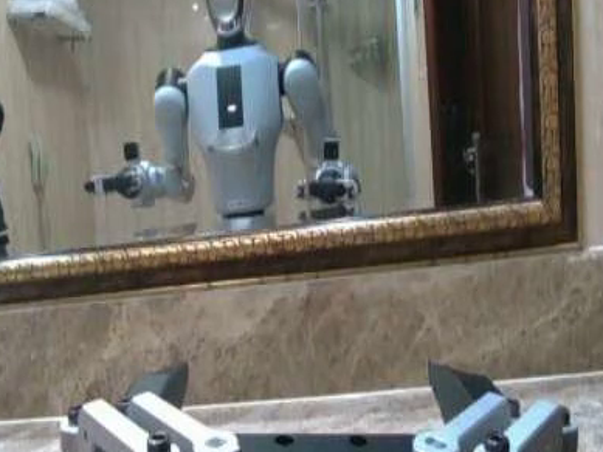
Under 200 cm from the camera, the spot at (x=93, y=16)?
no
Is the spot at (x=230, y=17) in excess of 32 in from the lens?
yes
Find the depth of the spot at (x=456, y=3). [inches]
Approximately 66.0 in.
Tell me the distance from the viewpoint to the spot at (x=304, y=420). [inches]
The camera is 25.7 in from the spot at (x=304, y=420).
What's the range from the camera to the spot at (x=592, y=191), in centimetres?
I'd estimate 68.1 cm.
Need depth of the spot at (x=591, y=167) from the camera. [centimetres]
I'd say 68.0 cm.
